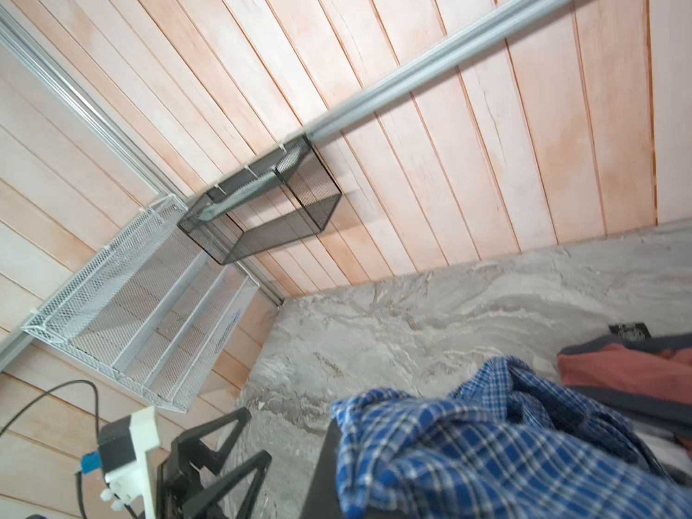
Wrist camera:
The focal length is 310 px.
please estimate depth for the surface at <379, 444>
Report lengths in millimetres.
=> 77
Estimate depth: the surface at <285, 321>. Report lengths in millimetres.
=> 905
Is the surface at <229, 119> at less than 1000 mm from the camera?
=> yes
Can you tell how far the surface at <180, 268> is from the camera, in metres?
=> 0.722
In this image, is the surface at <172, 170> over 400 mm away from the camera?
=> yes
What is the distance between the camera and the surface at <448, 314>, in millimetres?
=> 597
